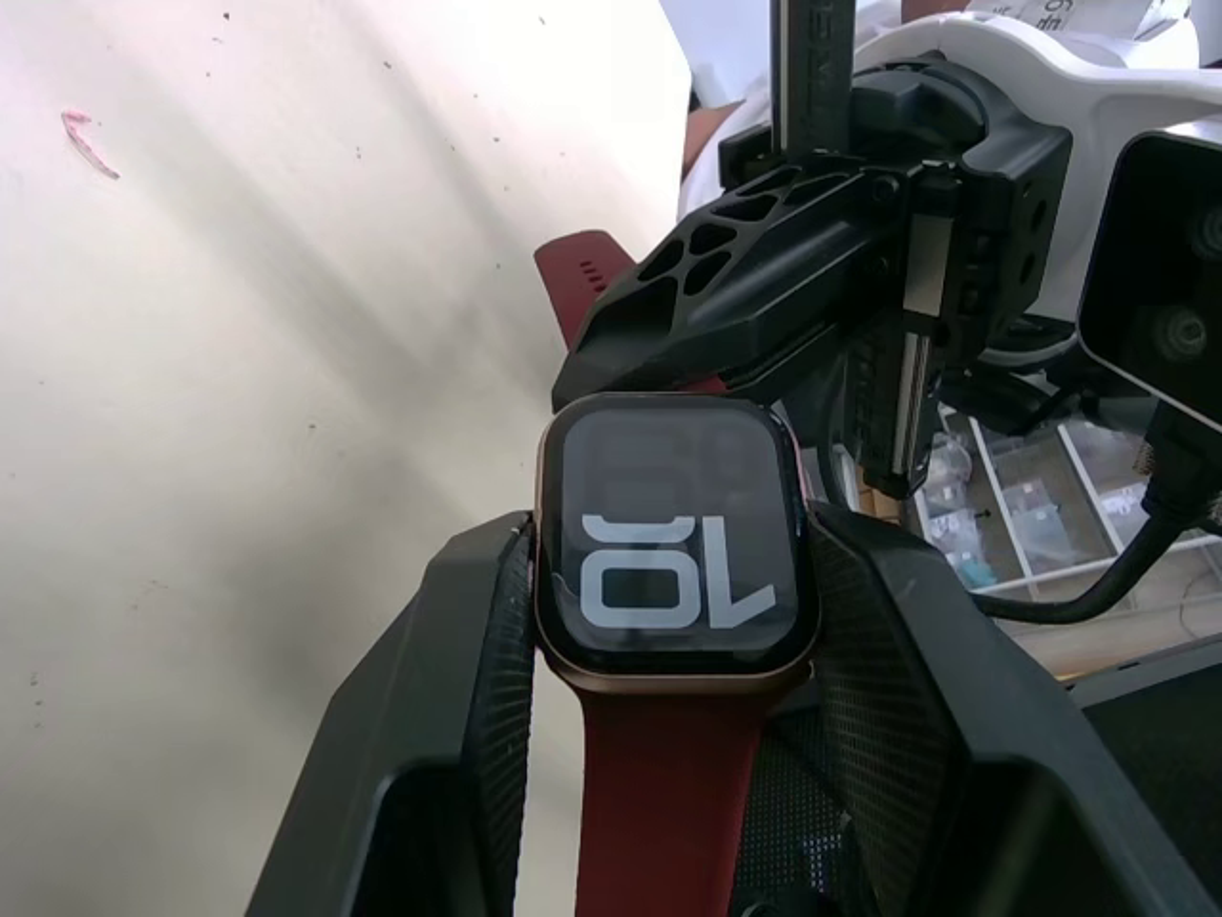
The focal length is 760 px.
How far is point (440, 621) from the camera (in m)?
0.07
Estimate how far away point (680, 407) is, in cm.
10.3
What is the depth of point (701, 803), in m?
0.09
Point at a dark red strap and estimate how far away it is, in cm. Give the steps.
Position in the image: (669, 759)
Edges: (583, 803), (743, 808)
Apparent size = √((743 − 583)² + (808 − 803)²) = 160 px
True size ≈ 2.0 cm
Distance from the camera = focal length × true size / apparent size = 760 × 2.0 / 160 = 9.5 cm
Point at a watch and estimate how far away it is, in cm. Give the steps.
Position in the image: (676, 602)
Edges: (545, 655), (810, 655)
Apparent size = 810 − 545 = 265 px
True size ≈ 3.0 cm
Distance from the camera = focal length × true size / apparent size = 760 × 3.0 / 265 = 8.6 cm
